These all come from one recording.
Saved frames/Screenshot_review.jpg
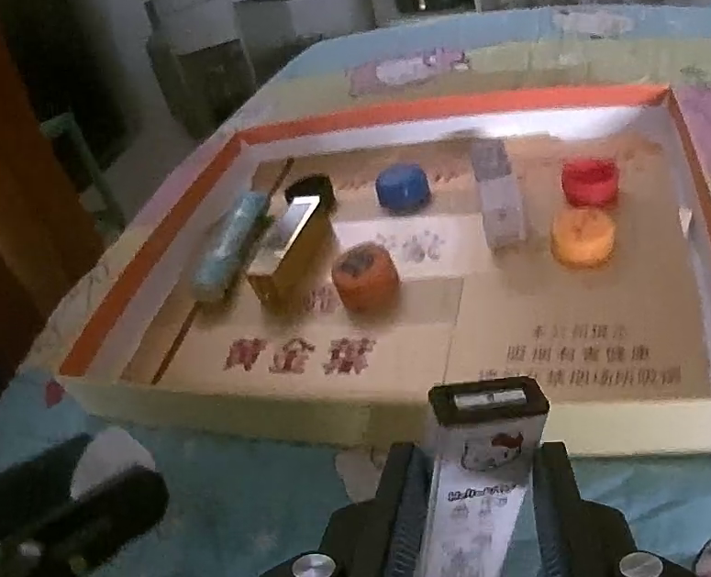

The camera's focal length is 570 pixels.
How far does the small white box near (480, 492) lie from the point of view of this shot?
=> 12.0 centimetres.
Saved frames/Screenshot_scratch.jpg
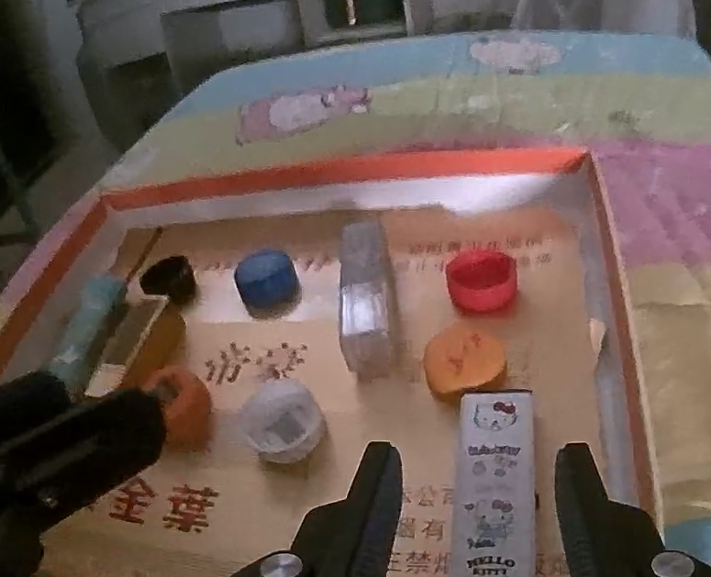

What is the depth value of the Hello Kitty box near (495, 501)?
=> 15.9 centimetres.
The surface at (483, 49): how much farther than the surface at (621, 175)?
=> 20.1 centimetres.
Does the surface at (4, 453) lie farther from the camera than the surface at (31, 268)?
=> Nope.
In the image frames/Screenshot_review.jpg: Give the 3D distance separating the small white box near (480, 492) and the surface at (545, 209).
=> 19.0 centimetres.
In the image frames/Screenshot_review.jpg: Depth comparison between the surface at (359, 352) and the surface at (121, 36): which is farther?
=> The surface at (121, 36).
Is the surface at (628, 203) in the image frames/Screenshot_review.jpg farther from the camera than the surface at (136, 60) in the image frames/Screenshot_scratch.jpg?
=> Nope.
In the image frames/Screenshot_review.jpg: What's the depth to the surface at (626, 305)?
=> 21.5 centimetres.
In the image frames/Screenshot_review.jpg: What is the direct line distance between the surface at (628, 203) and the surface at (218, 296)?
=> 22.0 centimetres.
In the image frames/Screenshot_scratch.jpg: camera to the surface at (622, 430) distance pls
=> 16.5 centimetres.
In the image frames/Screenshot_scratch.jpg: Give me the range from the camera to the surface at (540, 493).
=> 16.8 centimetres.
